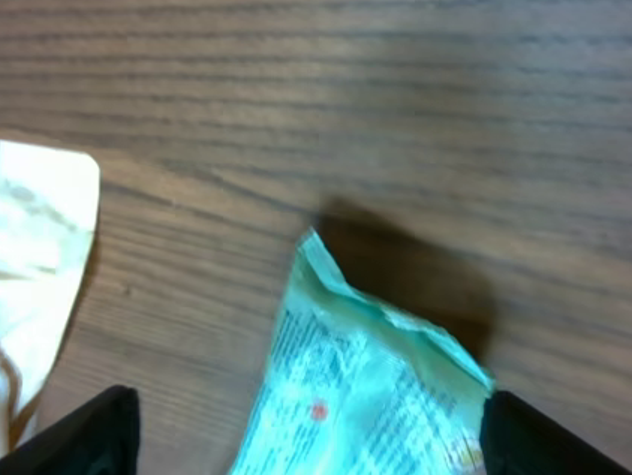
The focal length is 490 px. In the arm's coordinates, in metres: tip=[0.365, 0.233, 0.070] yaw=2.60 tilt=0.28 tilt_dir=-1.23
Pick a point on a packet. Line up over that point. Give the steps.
Packet: at (360, 442)
Spot straight below the gripper: (350, 322)
Offset right in the picture ≈ 0.003 m
Offset up in the picture ≈ -0.039 m
Picture right, in the arm's axes = (cos(yaw), sin(yaw)) = (cos(2.60), sin(2.60)) = (-0.857, 0.516)
Picture up, in the arm's axes = (-sin(yaw), cos(yaw)) = (-0.516, -0.857)
Move = offset right × picture right + offset up × picture up = 0.003 × (-0.857, 0.516) + (-0.039) × (-0.516, -0.857) = (0.018, 0.035) m
Target = tip + move = (0.365, 0.233) + (0.018, 0.035) = (0.383, 0.268) m
Distance to move = √(0.018² + 0.035²) = 0.039 m
Lined up before moving (within 0.02 m)? 0.039 ≥ 0.02, so no
